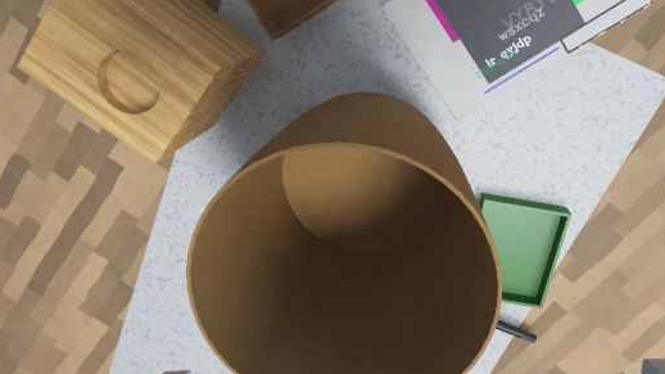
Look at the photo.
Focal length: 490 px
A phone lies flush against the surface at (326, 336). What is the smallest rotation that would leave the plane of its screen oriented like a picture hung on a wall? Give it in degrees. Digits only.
1

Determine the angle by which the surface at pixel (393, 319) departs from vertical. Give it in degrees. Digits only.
2

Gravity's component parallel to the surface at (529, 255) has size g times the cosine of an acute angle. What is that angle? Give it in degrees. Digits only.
90

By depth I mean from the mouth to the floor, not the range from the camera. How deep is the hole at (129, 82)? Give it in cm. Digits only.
0.7

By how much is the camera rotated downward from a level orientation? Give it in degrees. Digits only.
67

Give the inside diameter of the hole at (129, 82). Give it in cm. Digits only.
2.7

